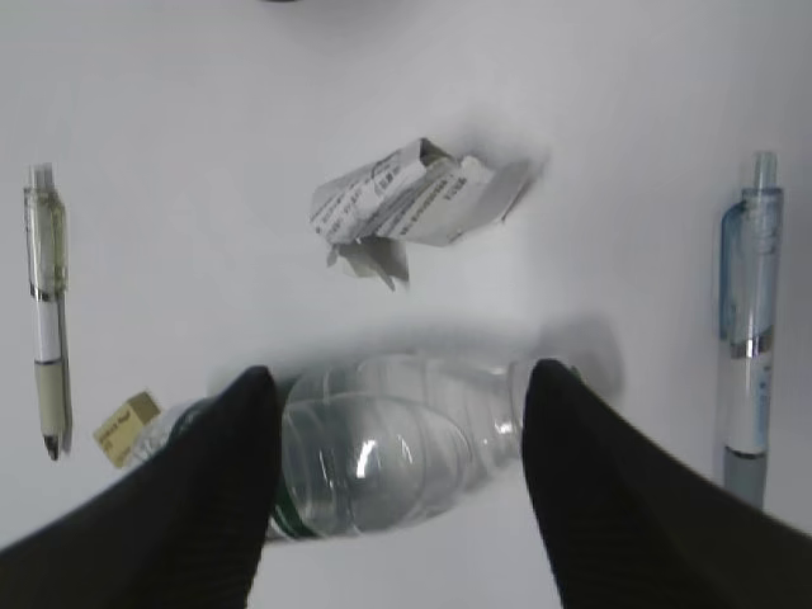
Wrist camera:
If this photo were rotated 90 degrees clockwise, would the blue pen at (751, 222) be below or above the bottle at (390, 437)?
below
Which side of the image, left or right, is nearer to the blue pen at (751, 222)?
right
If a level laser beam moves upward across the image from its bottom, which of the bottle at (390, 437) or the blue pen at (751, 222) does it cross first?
the bottle
